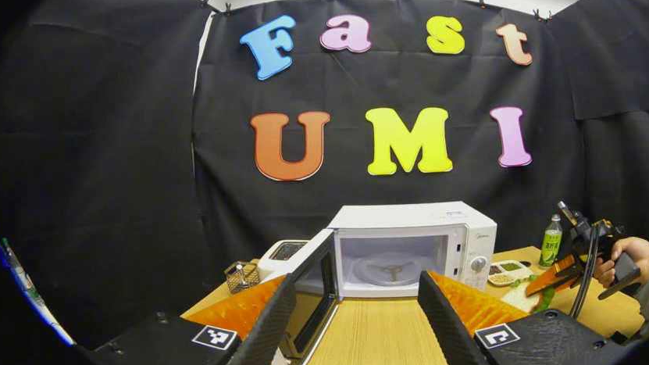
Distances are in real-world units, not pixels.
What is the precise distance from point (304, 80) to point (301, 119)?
199 millimetres

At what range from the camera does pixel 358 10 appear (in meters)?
0.91

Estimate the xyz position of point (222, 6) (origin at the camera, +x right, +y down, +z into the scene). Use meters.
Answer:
(-0.620, -1.072, 0.973)

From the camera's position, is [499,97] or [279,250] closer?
[279,250]

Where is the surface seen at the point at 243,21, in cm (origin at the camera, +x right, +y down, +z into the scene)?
(-44.8, -89.3, 96.3)

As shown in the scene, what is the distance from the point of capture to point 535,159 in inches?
32.62

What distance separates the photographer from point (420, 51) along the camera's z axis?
2.956ft

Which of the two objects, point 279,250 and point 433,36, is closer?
point 279,250

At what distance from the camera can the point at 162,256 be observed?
2.597ft

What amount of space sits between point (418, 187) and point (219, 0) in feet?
5.00

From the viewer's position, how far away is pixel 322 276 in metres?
0.54

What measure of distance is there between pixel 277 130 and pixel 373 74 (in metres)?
0.48

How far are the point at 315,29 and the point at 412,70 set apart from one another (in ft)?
1.64

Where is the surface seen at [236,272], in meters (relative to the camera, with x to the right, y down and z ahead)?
(-0.260, 0.291, 0.648)

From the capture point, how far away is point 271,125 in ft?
3.24

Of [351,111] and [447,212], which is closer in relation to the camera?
[447,212]

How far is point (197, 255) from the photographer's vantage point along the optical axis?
938mm

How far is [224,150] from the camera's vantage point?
99.7cm

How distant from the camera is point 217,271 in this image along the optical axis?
1013 millimetres

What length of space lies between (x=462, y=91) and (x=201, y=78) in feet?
3.89

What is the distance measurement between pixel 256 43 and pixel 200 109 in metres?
0.43
